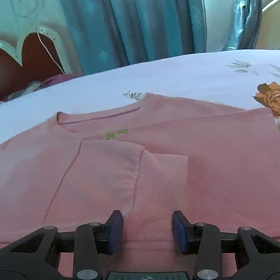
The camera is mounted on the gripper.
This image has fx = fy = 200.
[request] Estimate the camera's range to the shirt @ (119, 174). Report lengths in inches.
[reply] 8.5
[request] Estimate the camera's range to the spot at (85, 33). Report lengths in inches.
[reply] 45.1
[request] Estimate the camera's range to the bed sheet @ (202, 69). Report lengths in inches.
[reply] 15.5
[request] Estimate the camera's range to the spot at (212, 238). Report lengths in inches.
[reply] 3.1
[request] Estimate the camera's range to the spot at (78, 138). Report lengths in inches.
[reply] 11.6
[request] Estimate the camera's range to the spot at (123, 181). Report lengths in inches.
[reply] 8.0
